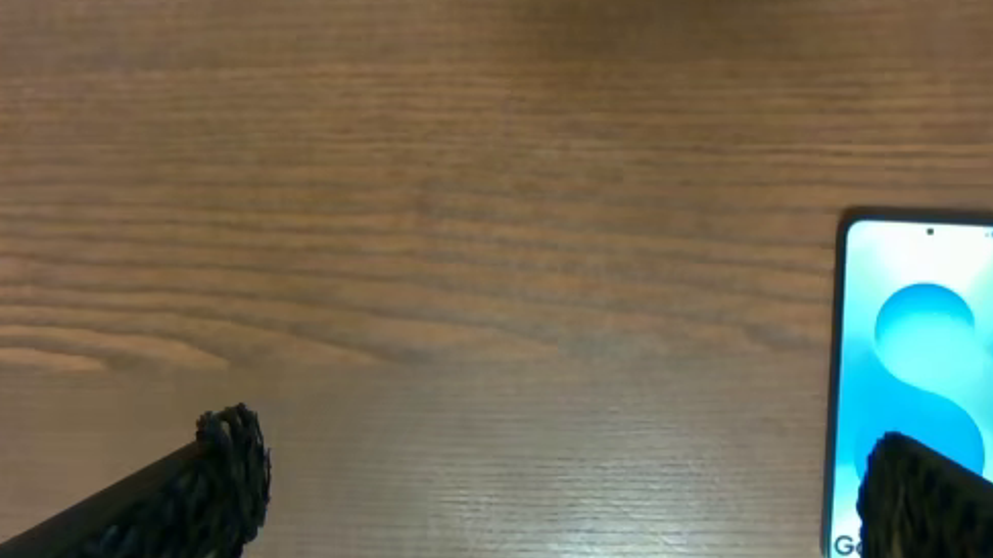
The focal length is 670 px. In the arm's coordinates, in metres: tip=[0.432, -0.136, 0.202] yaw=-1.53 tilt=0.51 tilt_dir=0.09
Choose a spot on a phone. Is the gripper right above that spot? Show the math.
Phone: pixel (928, 260)
Going straight down, the gripper lands at: (572, 338)
Gap right in the image ≈ 0.156 m
Gap up in the image ≈ 0.037 m
Image right, in the arm's axes = (cos(yaw), sin(yaw)) = (cos(-1.53), sin(-1.53)) = (0.041, -0.999)
Image up, in the arm's axes = (-sin(yaw), cos(yaw)) = (0.999, 0.041)
Move = gap right × image right + gap up × image up = 0.156 × (0.041, -0.999) + 0.037 × (0.999, 0.041) = (0.043, -0.154) m
Target = tip + move = (0.432, -0.136) + (0.043, -0.154) = (0.475, -0.290) m
Distance to move = √(0.043² + (-0.154)²) = 0.160 m
Lined up (within 0.02 m)? 0.160 ≥ 0.02, so no
